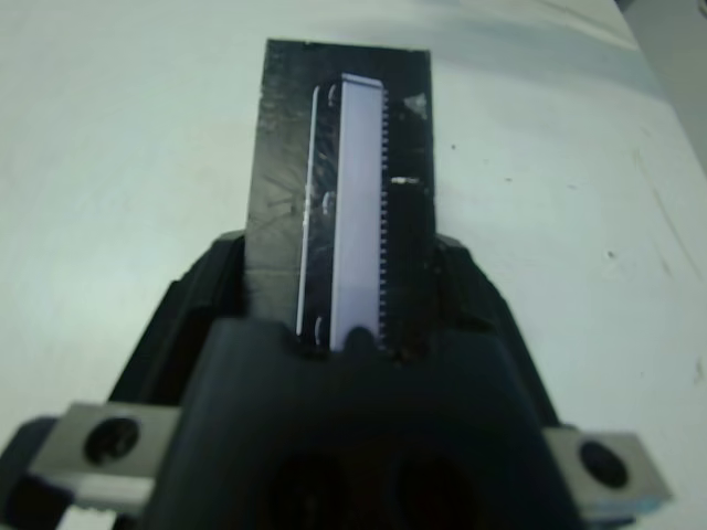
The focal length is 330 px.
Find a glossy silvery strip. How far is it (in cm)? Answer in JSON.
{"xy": [359, 209], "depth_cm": 9.6}
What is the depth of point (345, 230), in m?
0.094
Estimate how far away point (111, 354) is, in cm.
9.8
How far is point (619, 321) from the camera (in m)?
0.142
